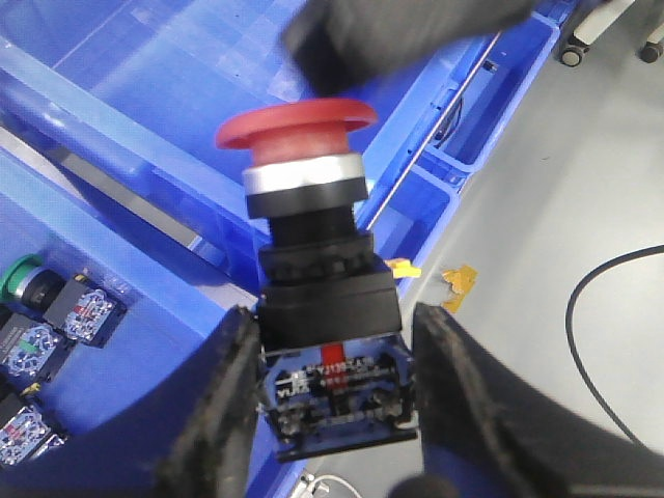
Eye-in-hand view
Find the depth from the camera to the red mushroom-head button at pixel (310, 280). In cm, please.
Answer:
11.6 cm
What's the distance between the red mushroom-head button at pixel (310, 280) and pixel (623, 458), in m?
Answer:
0.069 m
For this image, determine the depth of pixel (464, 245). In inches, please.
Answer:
50.8 in
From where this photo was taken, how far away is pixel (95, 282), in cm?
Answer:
35.6 cm
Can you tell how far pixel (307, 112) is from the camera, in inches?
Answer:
4.4 in
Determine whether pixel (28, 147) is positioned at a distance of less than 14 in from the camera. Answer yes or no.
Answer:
yes
